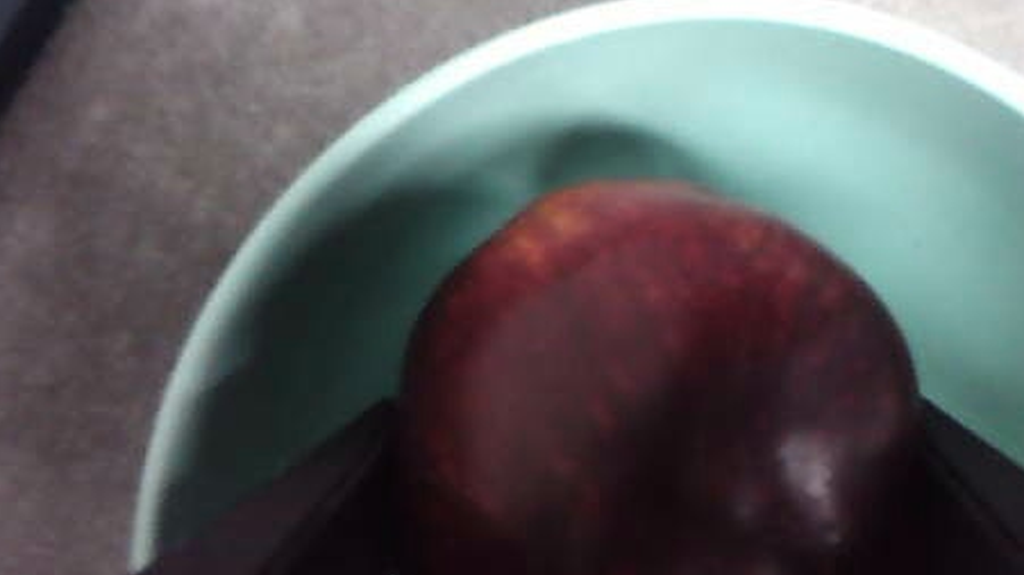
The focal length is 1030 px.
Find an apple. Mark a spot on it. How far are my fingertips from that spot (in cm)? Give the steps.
Where the fingertips would meet: at (661, 424), depth ≈ 12.3 cm
Apple: at (659, 426), depth ≈ 9.6 cm
Forward = object depth - fingertip depth = 9.6 - 12.3 = -2.7 cm
Right of the fingertips ≈ 0.0 cm
Down from the fingertips ≈ -0.6 cm
Distance = √(forward² + right² + down²) = √((-2.7)² + 0.0² + (-0.6)²) = 2.8 cm
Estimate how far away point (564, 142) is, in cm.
14.2
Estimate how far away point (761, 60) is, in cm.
12.7
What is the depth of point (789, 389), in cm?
9.9
